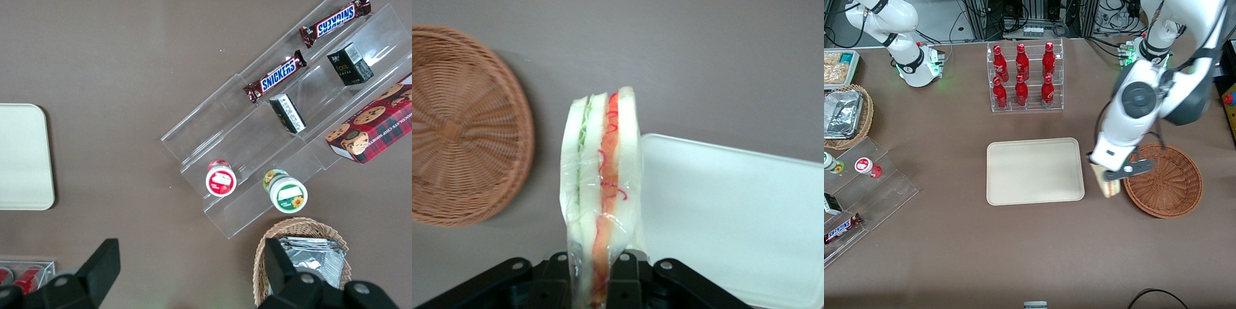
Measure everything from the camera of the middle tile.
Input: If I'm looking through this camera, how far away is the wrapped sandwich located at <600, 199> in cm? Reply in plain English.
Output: The estimated depth of the wrapped sandwich located at <600, 199> from the camera is 13.4 cm.
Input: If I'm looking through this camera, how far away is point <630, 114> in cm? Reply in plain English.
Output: The estimated depth of point <630, 114> from the camera is 16.8 cm.
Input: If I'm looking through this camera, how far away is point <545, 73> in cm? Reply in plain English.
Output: The estimated depth of point <545, 73> from the camera is 39.2 cm.
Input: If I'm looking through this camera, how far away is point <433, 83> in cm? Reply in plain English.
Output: The estimated depth of point <433, 83> from the camera is 38.8 cm.
